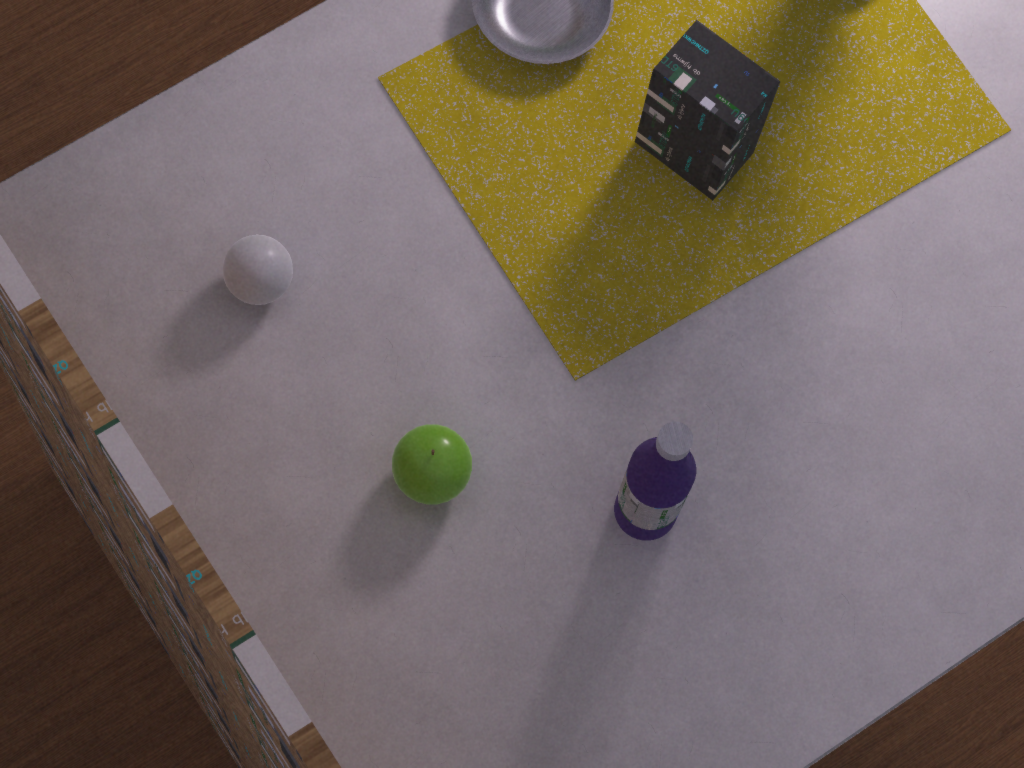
The range from the camera to the ball at (257, 269) is 2.14 meters.
The z-distance from the camera to the bottle at (656, 483) is 1.99 meters.
The depth at the box at (705, 109) is 2.11 meters.
The camera sees pixel (755, 106) at a depth of 2.11 meters.
Relative to the camera, pixel (215, 464) sits at a depth of 2.14 meters.
